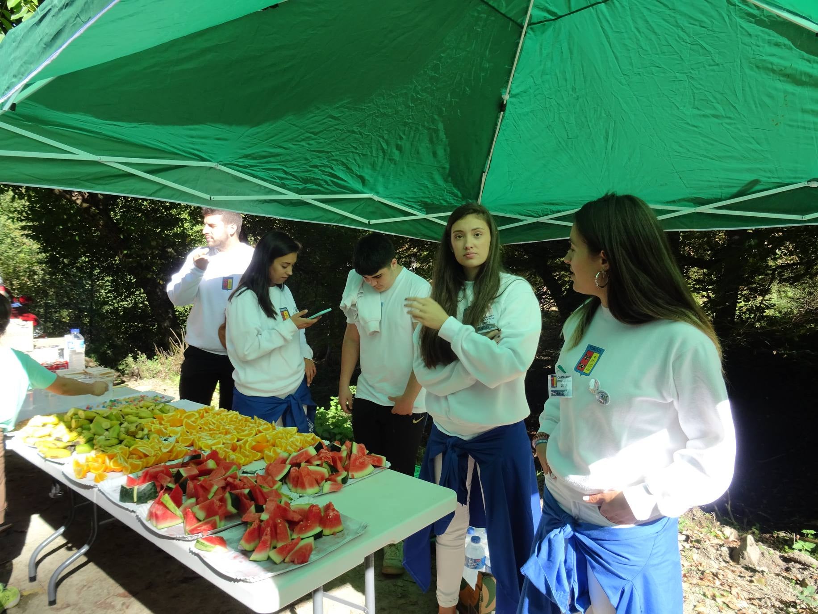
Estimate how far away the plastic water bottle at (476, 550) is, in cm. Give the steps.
Edges: (476, 534), (475, 570)
Actual size: about 16.0 cm
Apparent size = sqrt((476 - 475)^2 + (570 - 534)^2) = 36 px
Focal length: about 510 px
Depth = focal length * actual size / apparent size = 510 * 16.0 / 36 = 226.7 cm
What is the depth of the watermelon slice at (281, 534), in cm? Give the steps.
Edges: (279, 518), (279, 546)
Actual size: about 8.6 cm
Apparent size = 546 - 518 = 28 px
Depth = focal length * actual size / apparent size = 510 * 8.6 / 28 = 156.6 cm
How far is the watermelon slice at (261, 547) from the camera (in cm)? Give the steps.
Edges: (269, 527), (251, 560)
Actual size: about 11.2 cm
Apparent size = sqrt((269 - 251)^2 + (560 - 527)^2) = 38 px
Depth = focal length * actual size / apparent size = 510 * 11.2 / 38 = 150.3 cm
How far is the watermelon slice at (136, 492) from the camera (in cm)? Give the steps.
Edges: (119, 495), (157, 491)
Actual size: about 14.2 cm
Apparent size = sqrt((157 - 119)^2 + (495 - 491)^2) = 38 px
Depth = focal length * actual size / apparent size = 510 * 14.2 / 38 = 190.6 cm
